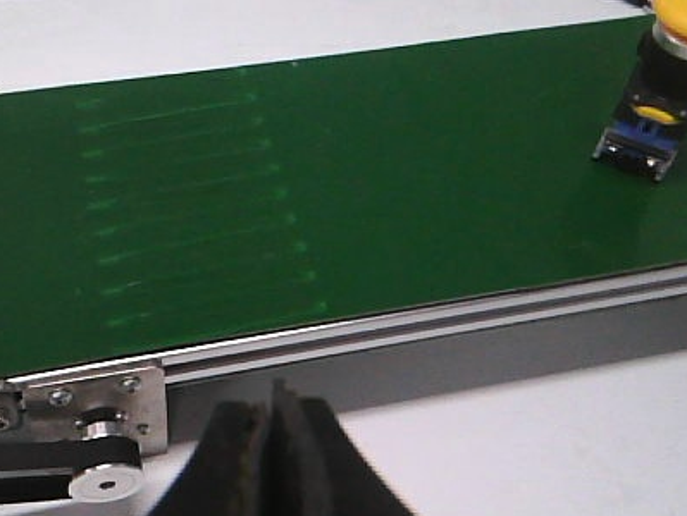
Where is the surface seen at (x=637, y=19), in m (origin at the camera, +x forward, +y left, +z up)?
(0.445, -0.147, 0.120)

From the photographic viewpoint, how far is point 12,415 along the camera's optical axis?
286 millimetres

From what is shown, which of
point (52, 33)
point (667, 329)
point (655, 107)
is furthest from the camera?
point (52, 33)

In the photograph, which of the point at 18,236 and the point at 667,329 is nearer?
the point at 18,236

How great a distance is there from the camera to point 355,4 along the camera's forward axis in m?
0.554

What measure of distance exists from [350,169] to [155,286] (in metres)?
0.100

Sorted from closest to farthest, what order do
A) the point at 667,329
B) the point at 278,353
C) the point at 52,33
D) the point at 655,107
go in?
the point at 278,353 < the point at 655,107 < the point at 667,329 < the point at 52,33

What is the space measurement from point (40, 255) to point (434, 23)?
0.326 meters

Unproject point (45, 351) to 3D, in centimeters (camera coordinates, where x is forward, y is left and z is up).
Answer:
(29.1, 10.5, -3.3)

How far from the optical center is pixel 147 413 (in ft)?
1.043

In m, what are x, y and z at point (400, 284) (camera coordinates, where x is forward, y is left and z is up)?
(0.325, -0.022, -0.010)

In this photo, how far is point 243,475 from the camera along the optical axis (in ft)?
0.314

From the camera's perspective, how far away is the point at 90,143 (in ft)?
1.167

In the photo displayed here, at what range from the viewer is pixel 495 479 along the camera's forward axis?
0.358m

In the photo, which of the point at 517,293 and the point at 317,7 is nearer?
the point at 517,293

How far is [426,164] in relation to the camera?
0.367m

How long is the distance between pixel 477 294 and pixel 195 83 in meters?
0.163

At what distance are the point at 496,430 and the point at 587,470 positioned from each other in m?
0.039

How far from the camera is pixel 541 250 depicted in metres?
0.343

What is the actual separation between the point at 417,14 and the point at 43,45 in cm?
23.5

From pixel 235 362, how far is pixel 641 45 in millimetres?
197

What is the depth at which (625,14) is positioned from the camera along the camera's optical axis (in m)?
0.571

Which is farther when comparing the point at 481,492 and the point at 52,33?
the point at 52,33
